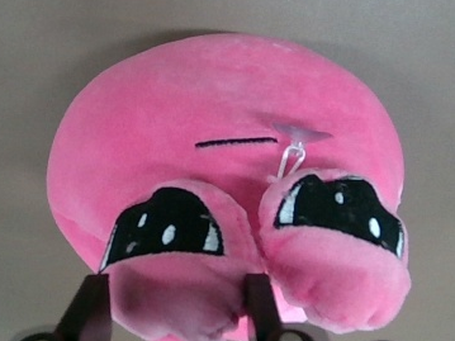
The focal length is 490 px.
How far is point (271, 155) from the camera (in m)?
0.197
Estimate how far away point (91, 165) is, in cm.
21.5
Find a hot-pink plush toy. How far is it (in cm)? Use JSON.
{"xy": [222, 156], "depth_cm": 19.7}
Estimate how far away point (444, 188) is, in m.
0.339
